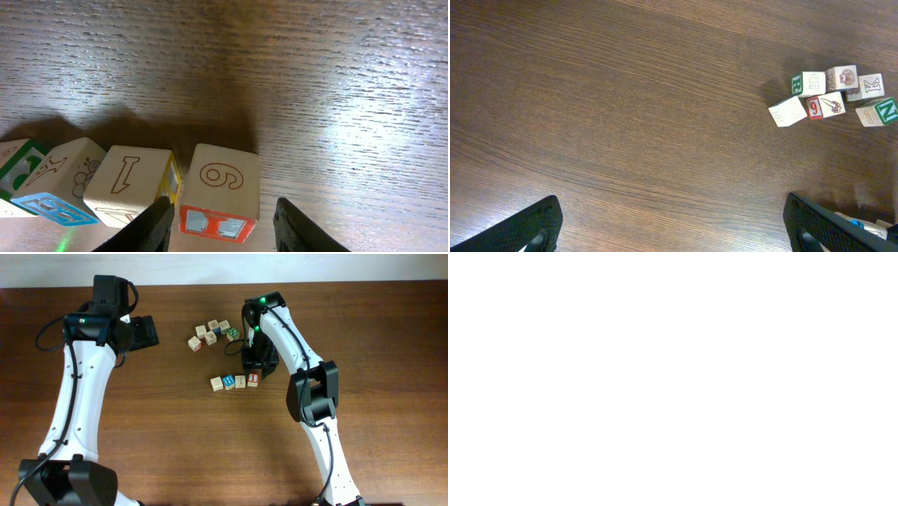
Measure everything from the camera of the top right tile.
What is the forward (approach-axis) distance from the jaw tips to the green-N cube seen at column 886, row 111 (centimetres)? 20.5 centimetres
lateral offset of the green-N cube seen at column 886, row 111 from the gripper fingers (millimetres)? right by 280 millimetres
